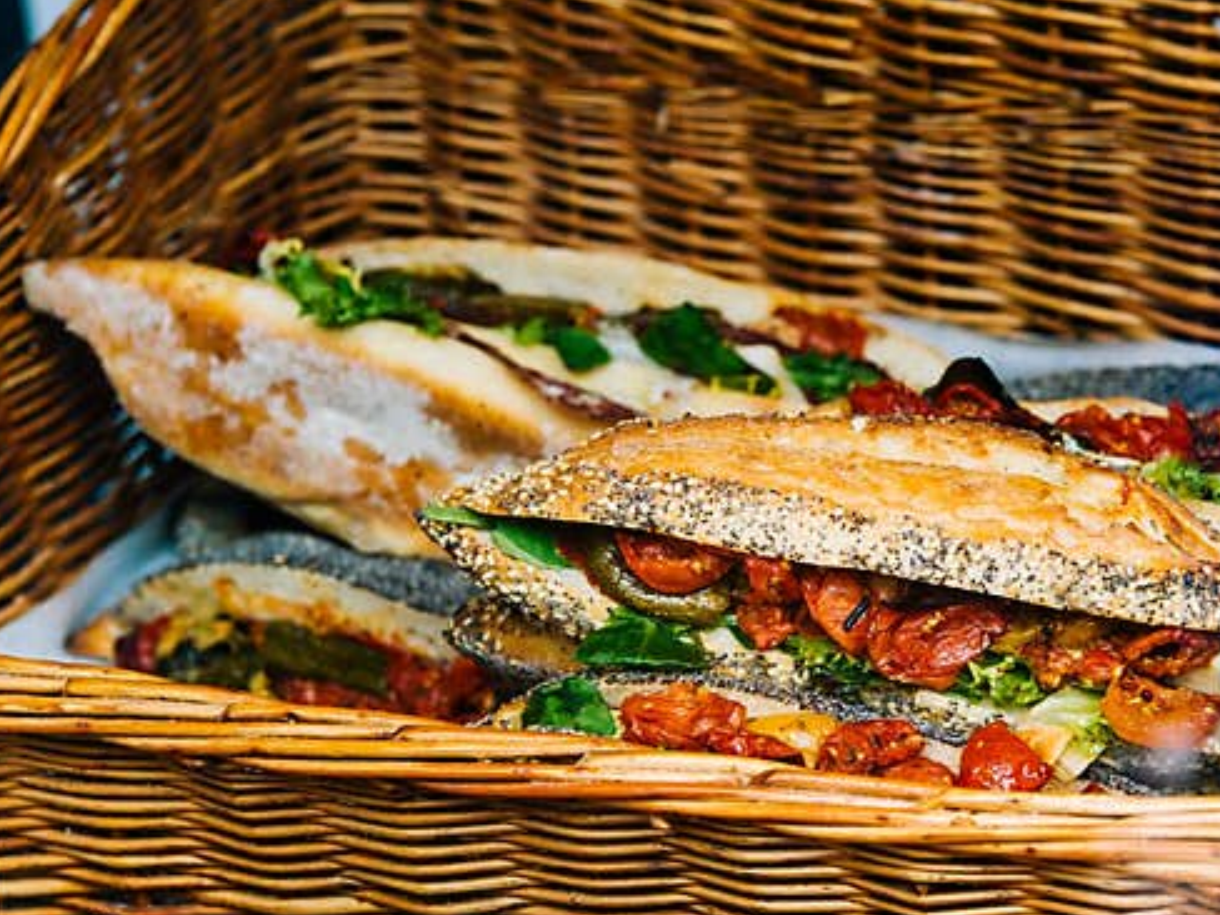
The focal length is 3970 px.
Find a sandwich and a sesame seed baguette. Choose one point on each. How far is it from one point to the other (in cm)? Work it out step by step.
Sandwich: at (436, 358), depth ~ 143.0 cm
Sesame seed baguette: at (896, 518), depth ~ 122.8 cm
Difference in the image plane ~ 17.6 cm
Depth difference = 143.0 - 122.8 = 20.2 cm
Total distance = sqrt(difference in the image plane**2 + depth difference**2) = sqrt(17.6**2 + 20.2**2) = 26.8 cm
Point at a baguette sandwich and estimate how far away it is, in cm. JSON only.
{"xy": [888, 608], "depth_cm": 125.6}
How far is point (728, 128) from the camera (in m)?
1.553
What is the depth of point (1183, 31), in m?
1.476
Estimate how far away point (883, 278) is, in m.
1.566
